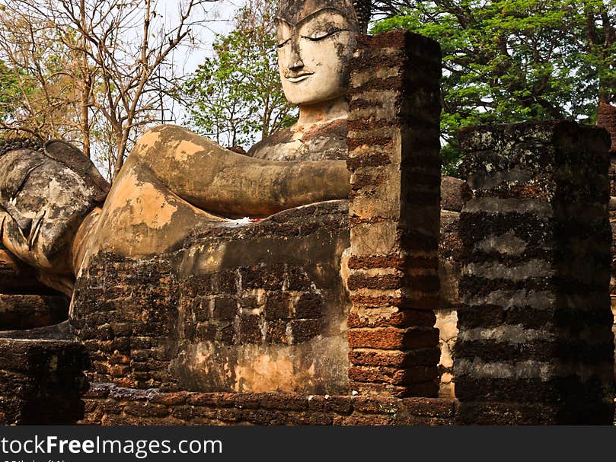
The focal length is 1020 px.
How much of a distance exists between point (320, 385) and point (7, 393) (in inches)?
88.7

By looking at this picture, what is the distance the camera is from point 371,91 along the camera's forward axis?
21.7 ft

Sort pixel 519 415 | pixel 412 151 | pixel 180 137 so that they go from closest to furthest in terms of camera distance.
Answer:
pixel 519 415
pixel 412 151
pixel 180 137

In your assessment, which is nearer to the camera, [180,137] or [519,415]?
[519,415]

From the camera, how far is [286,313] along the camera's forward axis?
707cm

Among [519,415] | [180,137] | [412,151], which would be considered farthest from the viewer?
[180,137]

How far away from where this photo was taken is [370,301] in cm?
645

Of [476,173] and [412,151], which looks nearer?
[476,173]

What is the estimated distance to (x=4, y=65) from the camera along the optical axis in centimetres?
1672

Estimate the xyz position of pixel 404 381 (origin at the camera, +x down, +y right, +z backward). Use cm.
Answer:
(93, 60, -629)

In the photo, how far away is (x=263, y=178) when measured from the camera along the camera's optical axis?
789 centimetres

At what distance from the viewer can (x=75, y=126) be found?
14387mm

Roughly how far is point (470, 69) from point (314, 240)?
13.6 metres

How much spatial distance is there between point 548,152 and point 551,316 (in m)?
0.76

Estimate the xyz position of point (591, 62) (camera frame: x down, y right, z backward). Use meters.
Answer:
(-3.12, 5.23, -18.78)

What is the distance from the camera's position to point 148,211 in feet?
27.1

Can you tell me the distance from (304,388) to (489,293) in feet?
7.65

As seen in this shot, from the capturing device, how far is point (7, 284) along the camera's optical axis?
10.00m

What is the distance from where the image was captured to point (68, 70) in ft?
51.8

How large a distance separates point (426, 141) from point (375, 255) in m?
0.83

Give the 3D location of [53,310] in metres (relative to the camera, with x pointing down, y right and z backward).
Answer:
(0.78, -2.51, -10.10)

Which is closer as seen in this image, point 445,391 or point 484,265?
point 484,265

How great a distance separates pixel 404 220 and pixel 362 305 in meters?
0.61
